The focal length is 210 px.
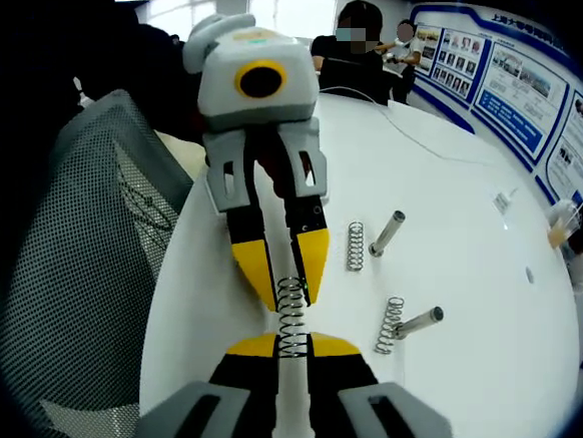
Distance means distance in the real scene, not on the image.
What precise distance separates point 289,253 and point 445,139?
1.949 ft

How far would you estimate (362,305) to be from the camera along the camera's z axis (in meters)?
0.17

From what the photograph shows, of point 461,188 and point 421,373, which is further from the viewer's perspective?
point 461,188

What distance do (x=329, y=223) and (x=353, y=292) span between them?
81 millimetres

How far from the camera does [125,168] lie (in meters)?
0.17

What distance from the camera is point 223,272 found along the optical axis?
0.18 m

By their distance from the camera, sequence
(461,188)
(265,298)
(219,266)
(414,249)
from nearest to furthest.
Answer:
(265,298) < (219,266) < (414,249) < (461,188)

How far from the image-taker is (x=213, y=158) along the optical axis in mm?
132

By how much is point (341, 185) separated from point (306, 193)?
0.15m

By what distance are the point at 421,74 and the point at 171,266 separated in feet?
14.25

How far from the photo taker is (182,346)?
0.13m

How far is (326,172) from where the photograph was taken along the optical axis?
0.451ft

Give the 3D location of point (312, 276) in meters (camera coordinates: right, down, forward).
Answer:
(0.012, 0.034, 0.124)

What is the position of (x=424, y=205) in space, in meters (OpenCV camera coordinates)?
(0.193, -0.022, 0.263)

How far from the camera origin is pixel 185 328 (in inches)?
5.63

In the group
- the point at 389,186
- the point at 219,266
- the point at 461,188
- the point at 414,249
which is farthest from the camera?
the point at 461,188

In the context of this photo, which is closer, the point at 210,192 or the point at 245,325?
the point at 210,192

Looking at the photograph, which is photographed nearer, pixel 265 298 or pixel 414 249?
pixel 265 298

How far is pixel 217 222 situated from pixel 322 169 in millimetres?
132

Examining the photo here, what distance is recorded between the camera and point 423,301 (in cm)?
17.2

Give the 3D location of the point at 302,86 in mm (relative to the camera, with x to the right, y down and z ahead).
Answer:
(6, -79, 108)

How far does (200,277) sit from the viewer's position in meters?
0.17

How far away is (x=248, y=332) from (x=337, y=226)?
0.462 ft
